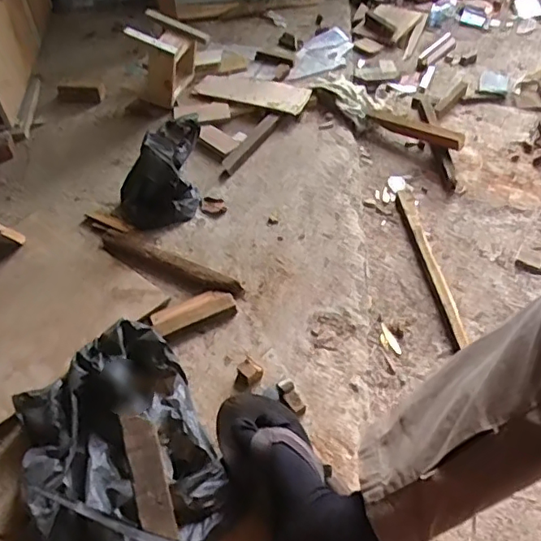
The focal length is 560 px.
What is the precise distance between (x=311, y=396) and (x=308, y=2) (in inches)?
51.87

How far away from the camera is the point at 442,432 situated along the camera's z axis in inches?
21.87

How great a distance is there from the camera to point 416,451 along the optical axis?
57.2 centimetres

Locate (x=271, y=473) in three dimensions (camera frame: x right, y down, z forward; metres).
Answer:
(0.001, 0.241, 0.668)

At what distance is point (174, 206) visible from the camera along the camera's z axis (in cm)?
108.2

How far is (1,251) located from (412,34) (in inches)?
48.38

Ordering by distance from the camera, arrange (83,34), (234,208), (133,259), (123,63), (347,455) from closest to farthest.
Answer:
(347,455)
(133,259)
(234,208)
(123,63)
(83,34)

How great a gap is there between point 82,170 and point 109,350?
0.586 m

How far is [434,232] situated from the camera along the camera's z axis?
3.555ft

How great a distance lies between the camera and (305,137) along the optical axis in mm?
1260

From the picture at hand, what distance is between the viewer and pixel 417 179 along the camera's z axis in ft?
3.882

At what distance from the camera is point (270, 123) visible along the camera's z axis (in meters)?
1.269

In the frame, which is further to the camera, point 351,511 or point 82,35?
point 82,35

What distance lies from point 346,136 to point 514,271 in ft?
1.573

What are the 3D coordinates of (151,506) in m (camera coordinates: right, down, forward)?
(-0.112, 0.222, 0.528)

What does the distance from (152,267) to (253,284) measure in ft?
0.604

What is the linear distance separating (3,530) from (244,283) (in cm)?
50.0

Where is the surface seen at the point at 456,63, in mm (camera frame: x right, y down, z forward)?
(498, -552, 1500)

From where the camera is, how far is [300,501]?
634mm

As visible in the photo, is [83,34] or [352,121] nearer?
[352,121]

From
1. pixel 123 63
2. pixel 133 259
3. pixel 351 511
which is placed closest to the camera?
pixel 351 511

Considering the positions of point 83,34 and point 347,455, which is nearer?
point 347,455

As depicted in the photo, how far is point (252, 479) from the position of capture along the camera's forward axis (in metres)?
0.685
